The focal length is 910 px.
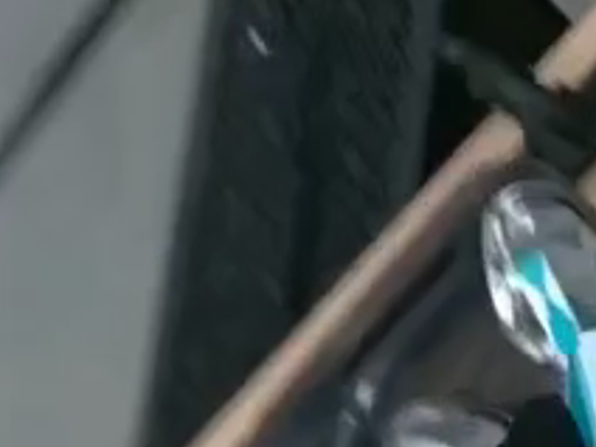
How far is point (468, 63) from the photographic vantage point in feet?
1.058

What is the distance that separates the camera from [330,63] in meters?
0.734

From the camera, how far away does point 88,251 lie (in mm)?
1738

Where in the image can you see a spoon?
(569, 305)

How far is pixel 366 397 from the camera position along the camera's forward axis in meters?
0.332

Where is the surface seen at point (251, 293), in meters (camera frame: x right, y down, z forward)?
(-0.031, 0.053, 0.712)

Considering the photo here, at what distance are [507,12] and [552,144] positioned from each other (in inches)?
18.43

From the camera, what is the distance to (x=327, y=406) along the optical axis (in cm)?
33.8

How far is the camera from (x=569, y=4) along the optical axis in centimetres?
124.6

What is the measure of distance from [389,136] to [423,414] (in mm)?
381

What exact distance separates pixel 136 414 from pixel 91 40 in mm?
699

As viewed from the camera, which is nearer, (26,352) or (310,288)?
(310,288)

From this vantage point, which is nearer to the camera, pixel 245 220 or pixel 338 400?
pixel 338 400

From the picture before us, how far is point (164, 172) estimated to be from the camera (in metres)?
1.664

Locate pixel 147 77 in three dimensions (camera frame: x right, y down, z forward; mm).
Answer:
(-247, -252, 1733)

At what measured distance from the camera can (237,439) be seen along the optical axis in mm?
369

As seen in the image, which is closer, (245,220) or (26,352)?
(245,220)

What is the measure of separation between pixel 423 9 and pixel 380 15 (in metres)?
0.039
